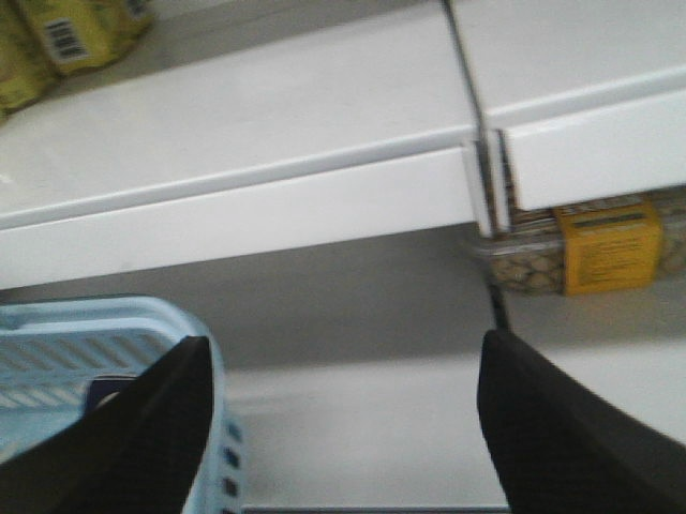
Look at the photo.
For it to be horizontally centred in the picture, the yellow label would have to travel to the left.
Best lateral move for the gripper to line up with the basket near (62,343): left.
Vertical direction in the photo, the basket near (62,343) to the yellow label: up.
